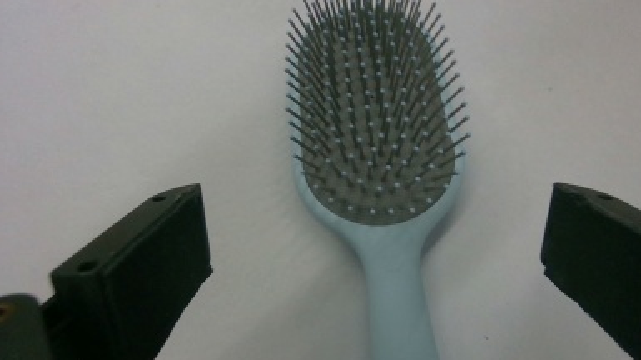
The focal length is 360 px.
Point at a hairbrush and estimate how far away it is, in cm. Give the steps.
Position in the image: (373, 109)
Endpoints: (297, 184), (462, 165)
Span in pixels = √((462 - 297)² + (184 - 165)²) = 166 px
True span ≈ 6.5 cm
Depth = focal length · true span / span in pixels = 360 · 6.5 / 166 = 14.1 cm
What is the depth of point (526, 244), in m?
0.15
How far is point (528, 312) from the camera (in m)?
0.14
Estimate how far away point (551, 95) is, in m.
0.18
